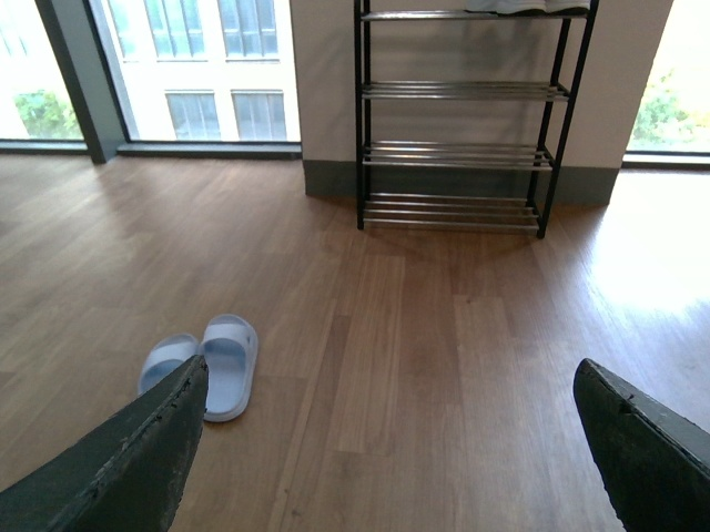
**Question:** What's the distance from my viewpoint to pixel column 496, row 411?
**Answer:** 27.9 inches

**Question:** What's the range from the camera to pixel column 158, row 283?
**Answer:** 39.2 inches

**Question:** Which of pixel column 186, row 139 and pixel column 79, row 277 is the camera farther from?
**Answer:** Pixel column 186, row 139

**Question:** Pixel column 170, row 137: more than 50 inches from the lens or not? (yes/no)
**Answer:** Yes

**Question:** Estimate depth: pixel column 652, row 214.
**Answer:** 51.7 inches

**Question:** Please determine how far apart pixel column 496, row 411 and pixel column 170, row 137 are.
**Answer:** 66.5 inches

